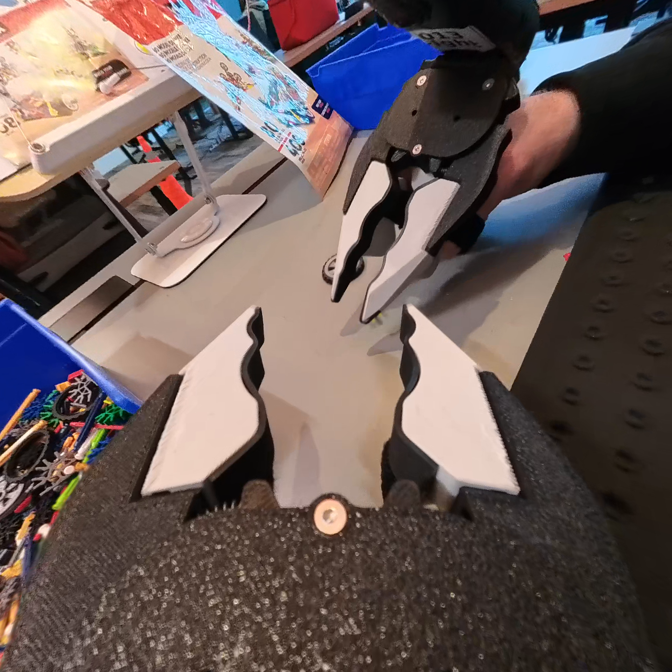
1. Is the gap between the camera and the tilted printed sheet near (254, 87) smaller than 300 mm?
No.
2. Depth to the surface at (440, 61), please. Report lengths in mm.
167 mm.
3. How much distance separates the camera from the black studded mat near (600, 363) in mm?
148 mm.
4. If you stretched a string from the white stand near (196, 236) straight to the black studded mat near (600, 363), how long would it be in mm?
506 mm.
